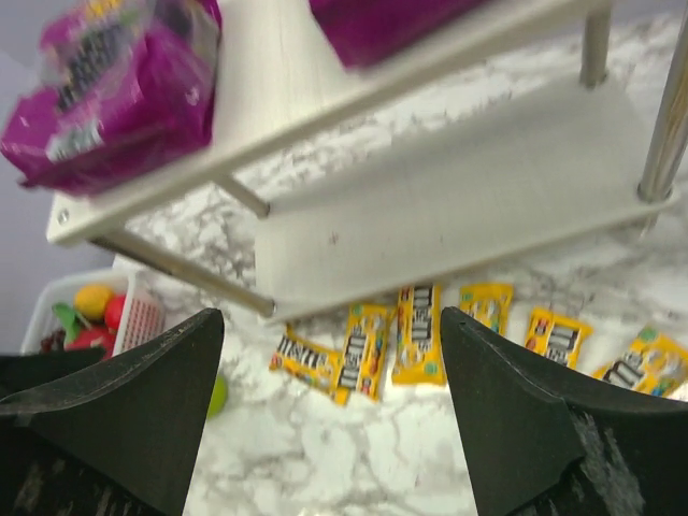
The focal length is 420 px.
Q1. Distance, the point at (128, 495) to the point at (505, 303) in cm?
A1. 46.2 centimeters

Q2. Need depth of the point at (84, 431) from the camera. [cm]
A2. 7.0 centimeters

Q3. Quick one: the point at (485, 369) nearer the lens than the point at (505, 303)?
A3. Yes

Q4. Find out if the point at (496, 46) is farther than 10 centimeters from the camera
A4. Yes

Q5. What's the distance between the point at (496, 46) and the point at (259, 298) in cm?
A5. 41.1 centimeters

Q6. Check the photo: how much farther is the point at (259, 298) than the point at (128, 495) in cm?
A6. 46.1 centimeters

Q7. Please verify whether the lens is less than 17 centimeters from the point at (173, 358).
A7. Yes

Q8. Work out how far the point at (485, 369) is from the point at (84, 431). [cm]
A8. 8.3 centimeters

